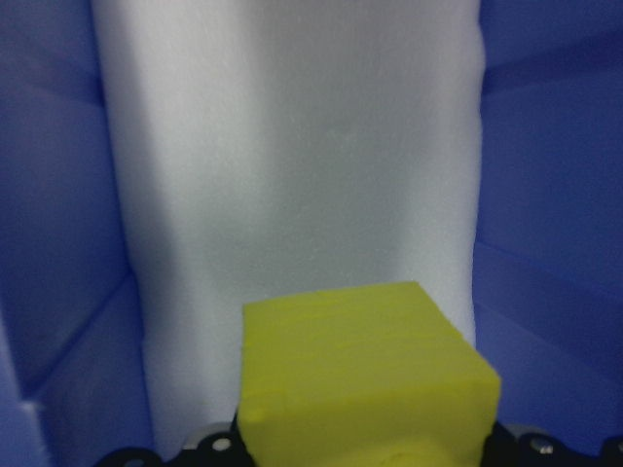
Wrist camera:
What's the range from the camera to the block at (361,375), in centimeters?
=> The block at (361,375) sits about 11 cm away.
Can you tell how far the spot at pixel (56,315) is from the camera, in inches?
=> Maybe 5 in.
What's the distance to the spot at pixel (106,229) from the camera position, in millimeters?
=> About 185 mm.
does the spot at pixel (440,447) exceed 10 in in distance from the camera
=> No
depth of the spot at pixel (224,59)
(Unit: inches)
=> I'd say 8 in.
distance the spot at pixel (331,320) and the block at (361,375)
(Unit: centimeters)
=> Roughly 3 cm in a straight line.
